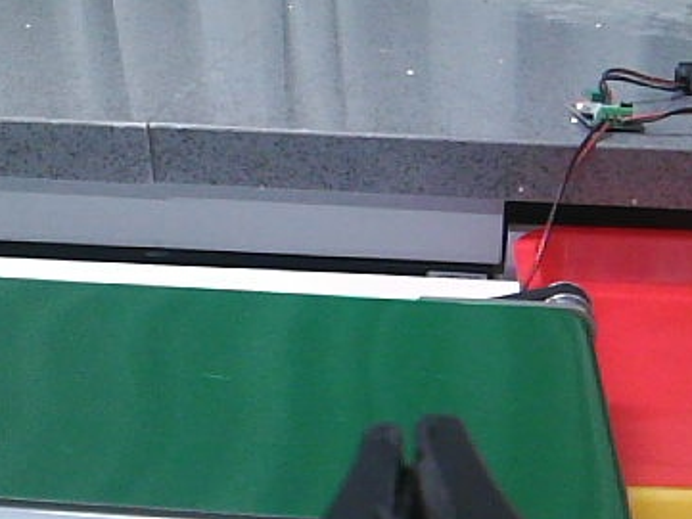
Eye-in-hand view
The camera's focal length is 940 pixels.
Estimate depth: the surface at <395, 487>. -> 0.095 m
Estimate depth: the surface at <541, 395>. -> 0.355 m
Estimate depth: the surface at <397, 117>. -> 0.598 m
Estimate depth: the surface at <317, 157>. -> 0.571 m
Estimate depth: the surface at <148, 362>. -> 0.379 m
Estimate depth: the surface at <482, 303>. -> 0.417 m
